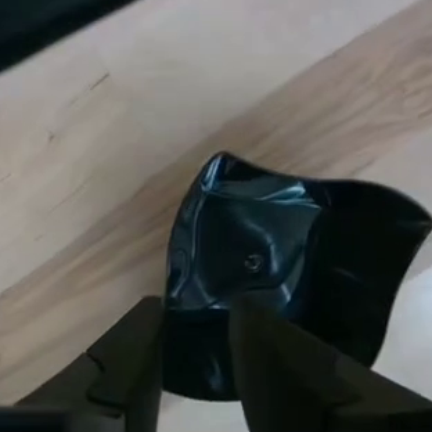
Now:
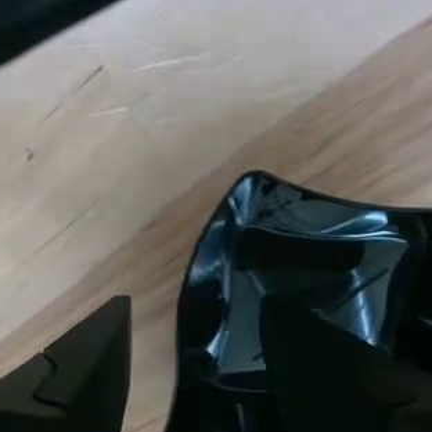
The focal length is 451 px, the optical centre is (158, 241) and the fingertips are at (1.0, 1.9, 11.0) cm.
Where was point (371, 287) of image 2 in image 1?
[295, 241]
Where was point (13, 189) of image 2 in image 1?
[35, 162]
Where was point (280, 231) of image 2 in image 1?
[232, 198]
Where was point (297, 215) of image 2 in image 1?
[245, 186]
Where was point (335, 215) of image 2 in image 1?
[271, 186]
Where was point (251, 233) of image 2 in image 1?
[212, 198]
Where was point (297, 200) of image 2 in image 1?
[247, 173]
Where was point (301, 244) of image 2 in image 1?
[247, 207]
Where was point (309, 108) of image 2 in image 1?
[253, 110]
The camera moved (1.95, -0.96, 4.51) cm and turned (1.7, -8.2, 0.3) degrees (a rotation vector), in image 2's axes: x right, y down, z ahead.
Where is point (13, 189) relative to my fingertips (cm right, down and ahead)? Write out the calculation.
Match in image 1: (35, 162)
Lens distortion: small
With the camera's turn undone = (35, 162) rotated by (-1.7, 8.2, -0.3) degrees = (102, 178)
Shift in x = 102 - 13 = 89 px
Pixels from centre = 102 - 158 = -56 px
Depth = (focal length × move right - pixels from centre × move ahead) / shift = (451 × 1.95 - (-56) × 4.51) / 89 = (879.45 - (-252.56)) / 89 = 1132.01 / 89 = 12.7 cm
Right of the camera = (x - centre x) × depth / focal length = (13 - 158) × 12.7 / 451 = -4.1 cm
Down from the camera = (y - centre y) × depth / focal length = (189 - 241) × 12.7 / 451 = -1.5 cm
From the fingertips = (right, down, depth) - fingertips = (-4.1, -1.5, 12.7) - (1.0, 1.9, 11.0) = (-5.1, -3.4, 1.7) cm
If I closed now, would that point be between the fingertips? no
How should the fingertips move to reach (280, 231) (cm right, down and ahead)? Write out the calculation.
Match in image 1: (232, 198)
Lens distortion: small, but there's too little parallax to triangulate reliably
Depth by eye ≈ 10.7 cm
Right of the camera = (x - centre x) × depth / focal length = (280 - 158) × 10.7 / 451 = 2.9 cm
Down from the camera = (y - centre y) × depth / focal length = (231 - 241) × 10.7 / 451 = -0.2 cm
From the fingertips = (right, down, depth) - fingertips = (2.9, -0.2, 10.7) - (1.0, 1.9, 11.0) = (1.9, -2.1, -0.3) cm
If I closed now, would that point be between the fingertips? no
